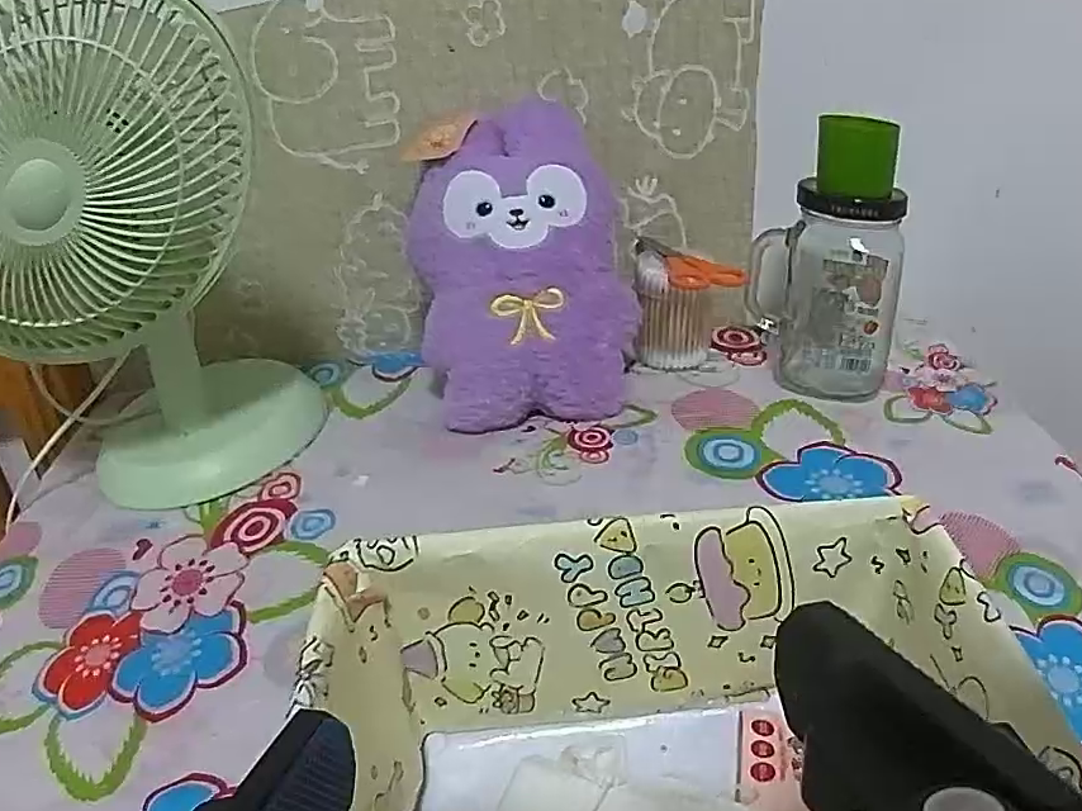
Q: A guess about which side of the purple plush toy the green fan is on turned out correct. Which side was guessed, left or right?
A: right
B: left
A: B
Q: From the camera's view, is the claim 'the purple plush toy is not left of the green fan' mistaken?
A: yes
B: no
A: B
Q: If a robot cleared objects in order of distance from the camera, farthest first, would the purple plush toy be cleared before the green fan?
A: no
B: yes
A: B
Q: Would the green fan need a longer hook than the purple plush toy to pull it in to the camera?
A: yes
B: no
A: B
